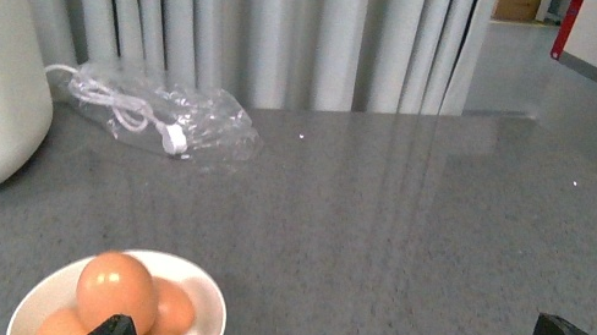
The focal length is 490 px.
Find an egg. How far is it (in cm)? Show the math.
Pixel: (115, 281)
Opposite edges: (77, 287), (156, 298)
Span in pixels = sqrt((156 - 77)^2 + (298 - 287)^2) = 80 px
True span ≈ 4.1 cm
Depth = focal length * true span / span in pixels = 490 * 4.1 / 80 = 25.1 cm
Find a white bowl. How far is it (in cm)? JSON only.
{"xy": [55, 292], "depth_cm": 29.5}
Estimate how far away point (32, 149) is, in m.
0.466
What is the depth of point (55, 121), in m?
0.575
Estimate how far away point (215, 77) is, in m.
0.646
